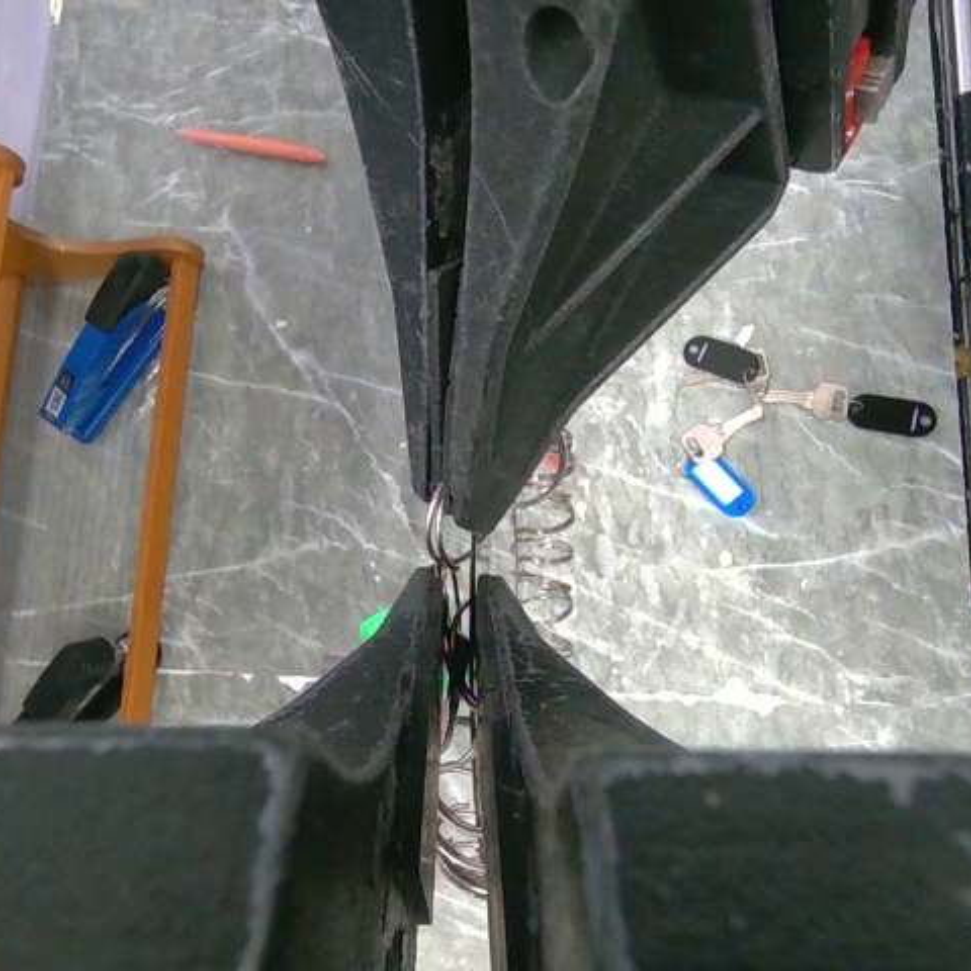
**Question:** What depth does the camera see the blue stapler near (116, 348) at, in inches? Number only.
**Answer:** 23.3

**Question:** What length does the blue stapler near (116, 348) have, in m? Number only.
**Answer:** 0.148

